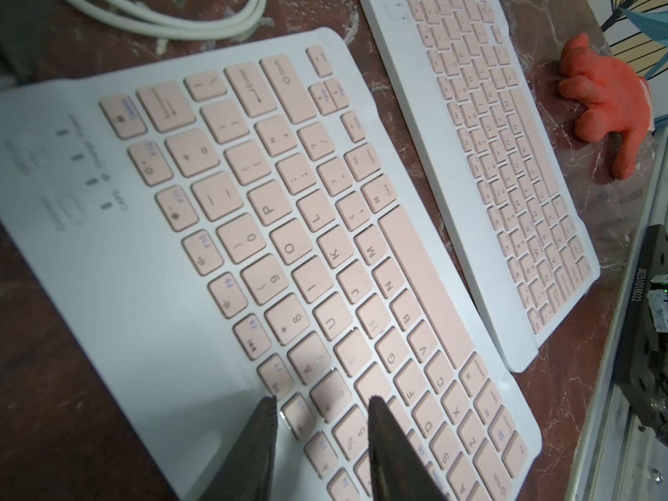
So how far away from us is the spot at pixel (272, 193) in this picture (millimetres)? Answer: Somewhere near 112 millimetres.
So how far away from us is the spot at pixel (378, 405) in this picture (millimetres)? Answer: Somewhere near 88 millimetres.
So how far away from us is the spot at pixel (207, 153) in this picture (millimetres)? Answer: Somewhere near 102 millimetres.
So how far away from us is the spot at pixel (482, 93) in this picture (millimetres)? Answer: Somewhere near 201 millimetres.
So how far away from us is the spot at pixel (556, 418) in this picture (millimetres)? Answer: Somewhere near 189 millimetres.
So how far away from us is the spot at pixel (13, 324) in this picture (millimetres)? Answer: Somewhere near 73 millimetres.
